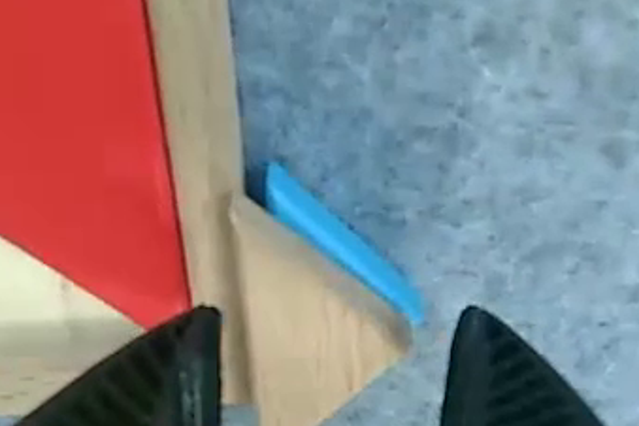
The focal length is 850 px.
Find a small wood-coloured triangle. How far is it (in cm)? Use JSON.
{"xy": [302, 323], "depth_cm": 12.7}
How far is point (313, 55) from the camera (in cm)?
12.1
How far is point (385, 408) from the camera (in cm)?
15.3
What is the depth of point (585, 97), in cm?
12.3
